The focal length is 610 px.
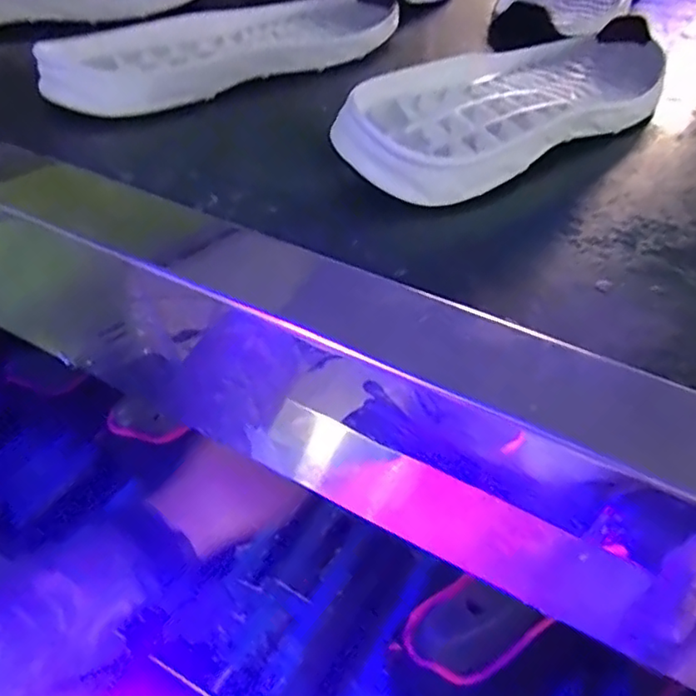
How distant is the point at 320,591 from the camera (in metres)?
0.534

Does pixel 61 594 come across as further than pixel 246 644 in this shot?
No

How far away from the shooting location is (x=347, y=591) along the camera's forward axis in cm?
53.6

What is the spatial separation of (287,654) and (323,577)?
0.239 feet

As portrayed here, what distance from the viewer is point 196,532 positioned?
414 mm

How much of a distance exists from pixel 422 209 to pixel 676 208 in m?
0.123

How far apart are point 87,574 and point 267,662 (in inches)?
7.69

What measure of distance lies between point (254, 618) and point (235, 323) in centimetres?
24.7

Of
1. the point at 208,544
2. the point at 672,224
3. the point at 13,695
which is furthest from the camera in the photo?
the point at 208,544

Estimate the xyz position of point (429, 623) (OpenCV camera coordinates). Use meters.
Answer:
(0.056, 0.189, 0.419)

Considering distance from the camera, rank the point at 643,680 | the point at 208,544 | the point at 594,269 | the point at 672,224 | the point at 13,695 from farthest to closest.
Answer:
the point at 643,680
the point at 208,544
the point at 13,695
the point at 672,224
the point at 594,269

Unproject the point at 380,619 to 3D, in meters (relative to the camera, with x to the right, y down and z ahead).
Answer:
(0.028, 0.231, 0.520)

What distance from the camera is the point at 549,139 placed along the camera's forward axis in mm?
320

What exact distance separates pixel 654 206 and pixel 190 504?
0.340 m

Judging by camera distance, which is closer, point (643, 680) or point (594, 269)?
point (594, 269)

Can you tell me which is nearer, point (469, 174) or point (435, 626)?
point (469, 174)

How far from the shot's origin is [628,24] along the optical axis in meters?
0.426

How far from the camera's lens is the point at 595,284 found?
0.816ft

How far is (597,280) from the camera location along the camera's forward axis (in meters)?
0.251

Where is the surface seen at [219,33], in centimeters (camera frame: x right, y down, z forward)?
(-9.1, -22.3, 43.3)

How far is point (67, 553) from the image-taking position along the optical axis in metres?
0.359

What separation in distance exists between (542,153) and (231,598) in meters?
0.421

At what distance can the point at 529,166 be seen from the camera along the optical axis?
0.312 meters
